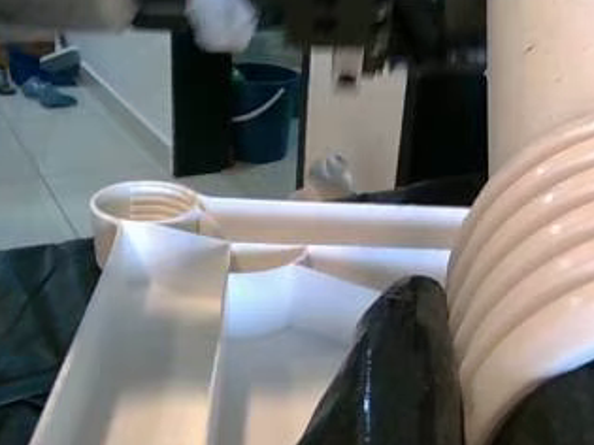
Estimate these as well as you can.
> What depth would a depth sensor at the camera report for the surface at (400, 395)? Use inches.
2.5 inches
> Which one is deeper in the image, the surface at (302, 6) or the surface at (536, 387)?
the surface at (302, 6)
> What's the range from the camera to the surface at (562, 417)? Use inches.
2.3 inches
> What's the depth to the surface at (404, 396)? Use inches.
2.5 inches
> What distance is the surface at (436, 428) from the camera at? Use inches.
2.4 inches
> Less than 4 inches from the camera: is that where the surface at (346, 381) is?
yep
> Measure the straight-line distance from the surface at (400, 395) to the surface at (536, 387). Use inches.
0.5 inches
